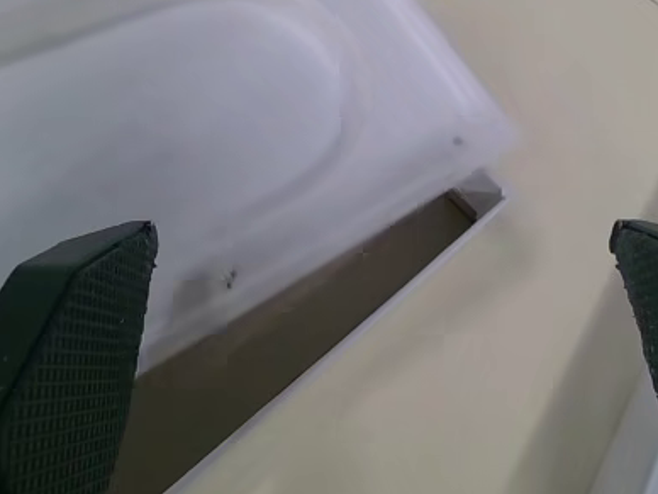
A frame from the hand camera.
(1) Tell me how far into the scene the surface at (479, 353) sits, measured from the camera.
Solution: about 0.175 m
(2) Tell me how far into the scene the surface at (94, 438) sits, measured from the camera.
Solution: about 0.077 m
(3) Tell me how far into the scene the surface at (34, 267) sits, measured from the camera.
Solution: about 0.075 m
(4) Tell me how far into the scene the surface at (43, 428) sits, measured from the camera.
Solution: about 0.064 m
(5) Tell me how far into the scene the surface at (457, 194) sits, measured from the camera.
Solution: about 0.184 m
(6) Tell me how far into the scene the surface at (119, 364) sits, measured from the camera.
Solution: about 0.086 m
